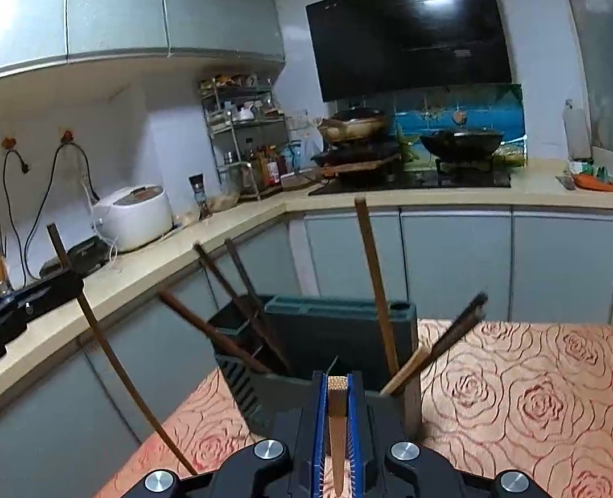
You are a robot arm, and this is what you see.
In terms of distance from the camera, by what margin does the spot at pixel 102,175 exceed the spot at pixel 89,50 in cm?
Answer:
50.8
distance from camera to the spot at pixel 270,397 in cm?
Answer:
34.1
Estimate the camera's range to the spot at pixel 485,345. In cm, please.
Answer:
45.6
Depth estimate for the spot at pixel 420,328, please. In cm, please.
Answer:
53.8
Looking at this photo, is the spot at pixel 507,25 or the spot at pixel 336,0 farther from where the picture was taken?
Answer:
spot at pixel 336,0
What's the 3D distance the spot at pixel 102,175 to the spot at pixel 336,0 in cm?
Answer:
127.7
